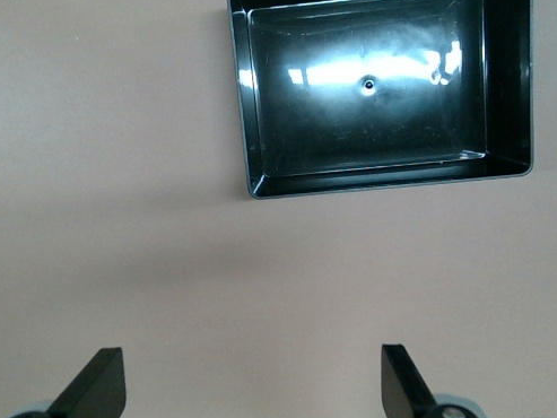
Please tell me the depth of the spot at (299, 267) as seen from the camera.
620mm
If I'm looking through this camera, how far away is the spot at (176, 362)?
659mm
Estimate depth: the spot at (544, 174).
579mm
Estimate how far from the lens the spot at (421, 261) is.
610mm
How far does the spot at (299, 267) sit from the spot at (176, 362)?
237mm
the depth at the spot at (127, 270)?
633mm
